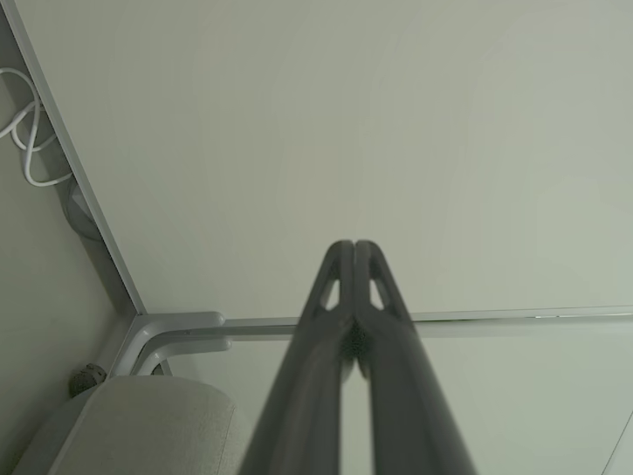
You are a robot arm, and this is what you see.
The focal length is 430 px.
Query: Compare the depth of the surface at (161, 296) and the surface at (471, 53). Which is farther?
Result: surface at (161, 296)
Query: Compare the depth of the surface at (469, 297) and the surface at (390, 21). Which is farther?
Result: surface at (469, 297)
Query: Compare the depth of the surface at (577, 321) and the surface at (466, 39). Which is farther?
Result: surface at (577, 321)
